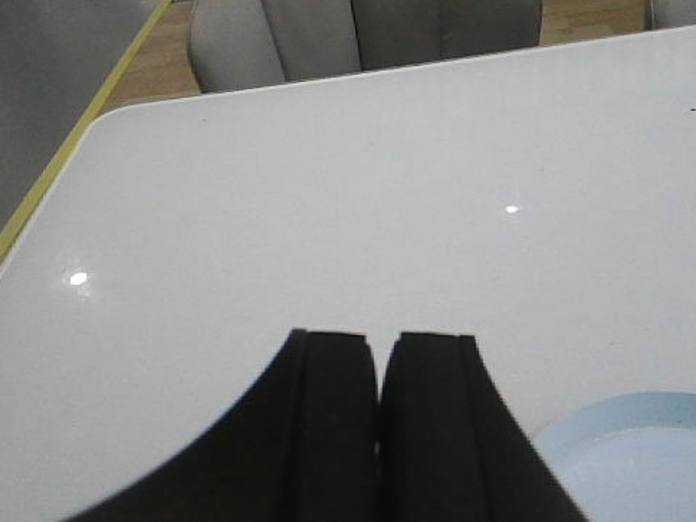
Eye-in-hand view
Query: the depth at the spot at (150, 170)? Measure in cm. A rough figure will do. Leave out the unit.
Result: 71
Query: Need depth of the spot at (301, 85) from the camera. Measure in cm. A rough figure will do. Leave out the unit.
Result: 80
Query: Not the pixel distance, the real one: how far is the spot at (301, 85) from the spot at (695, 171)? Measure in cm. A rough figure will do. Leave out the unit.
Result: 43
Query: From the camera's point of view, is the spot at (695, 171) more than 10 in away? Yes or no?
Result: yes
